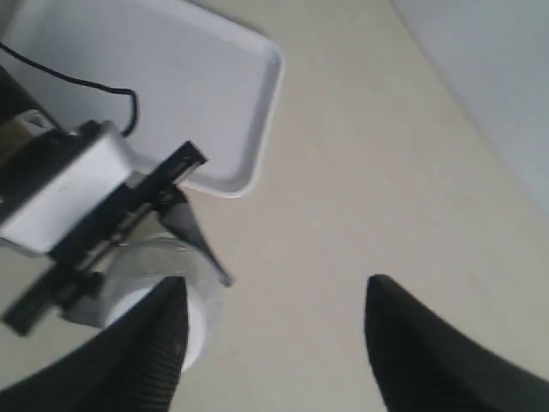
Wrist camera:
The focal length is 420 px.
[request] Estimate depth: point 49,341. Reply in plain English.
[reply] The estimated depth of point 49,341 from the camera is 14.4 inches.
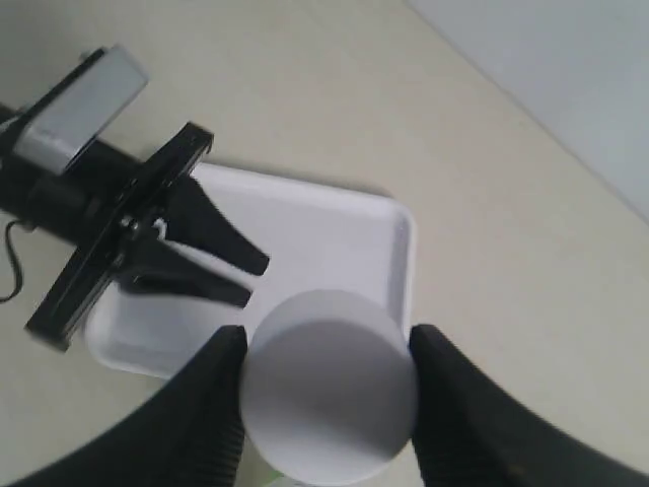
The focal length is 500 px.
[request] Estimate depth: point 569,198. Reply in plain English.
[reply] The estimated depth of point 569,198 from the camera is 19.3 inches.
